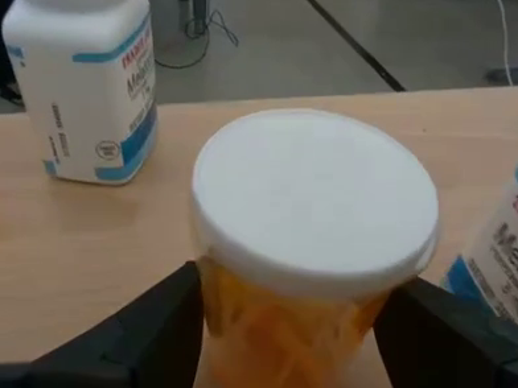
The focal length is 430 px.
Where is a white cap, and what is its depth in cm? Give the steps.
Location: (317, 206)
Edges: (193, 195), (438, 211)
Apparent span = √((438 - 193)² + (211 - 195)²) = 246 px
Real span ≈ 4.6 cm
Depth = focal length · real span / apparent span = 430 · 4.6 / 246 = 8.0 cm
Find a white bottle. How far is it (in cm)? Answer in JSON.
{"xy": [77, 27], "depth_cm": 12.8}
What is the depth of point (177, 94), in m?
2.08
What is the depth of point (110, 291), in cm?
13.4
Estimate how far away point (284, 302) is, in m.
0.08
